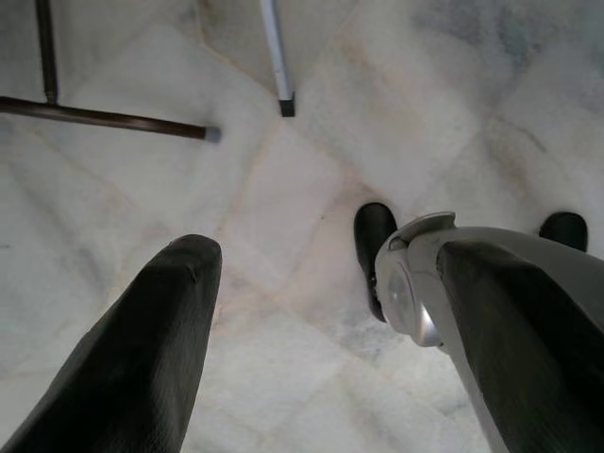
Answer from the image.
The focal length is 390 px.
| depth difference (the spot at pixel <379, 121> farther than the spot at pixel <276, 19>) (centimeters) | 12.4 |
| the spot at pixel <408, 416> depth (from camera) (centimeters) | 64.1 |
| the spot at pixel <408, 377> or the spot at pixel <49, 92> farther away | spot at pixel <408, 377> |
